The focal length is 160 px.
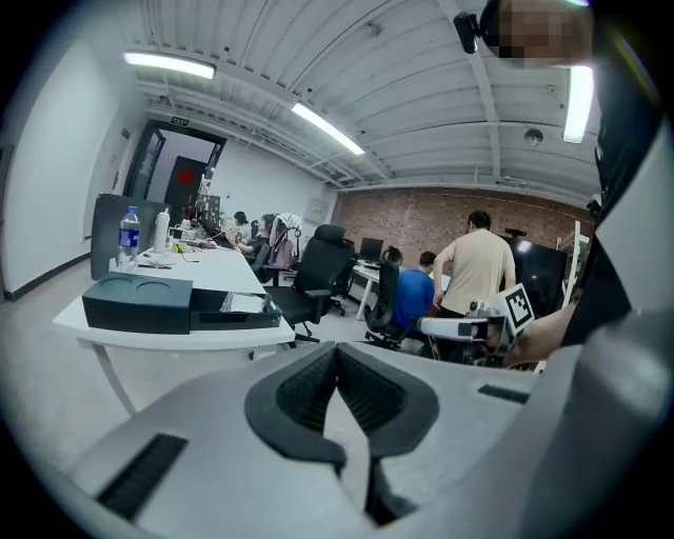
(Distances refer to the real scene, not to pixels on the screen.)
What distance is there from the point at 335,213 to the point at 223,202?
2831mm

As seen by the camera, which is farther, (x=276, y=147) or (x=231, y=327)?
(x=276, y=147)

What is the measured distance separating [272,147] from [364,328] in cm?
379.2

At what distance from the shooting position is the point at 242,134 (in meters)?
2.219

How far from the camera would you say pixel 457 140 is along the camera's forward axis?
5.042 ft

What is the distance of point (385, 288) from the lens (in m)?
1.559

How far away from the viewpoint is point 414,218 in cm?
272.7

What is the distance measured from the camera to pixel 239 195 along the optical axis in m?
2.903

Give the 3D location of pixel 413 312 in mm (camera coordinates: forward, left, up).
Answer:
(1478, -768, -439)

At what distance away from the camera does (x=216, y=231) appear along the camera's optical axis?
3.726ft

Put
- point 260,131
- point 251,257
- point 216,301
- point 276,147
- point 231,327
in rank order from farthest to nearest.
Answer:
point 276,147
point 260,131
point 251,257
point 216,301
point 231,327

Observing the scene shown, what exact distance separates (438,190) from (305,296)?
2880mm

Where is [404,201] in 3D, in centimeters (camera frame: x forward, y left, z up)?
(289.2, -135.6, 133.5)

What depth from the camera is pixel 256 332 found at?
36.6 centimetres

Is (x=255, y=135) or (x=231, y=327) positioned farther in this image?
(x=255, y=135)

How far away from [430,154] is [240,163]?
3.629 m

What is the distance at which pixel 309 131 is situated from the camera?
2.266 m
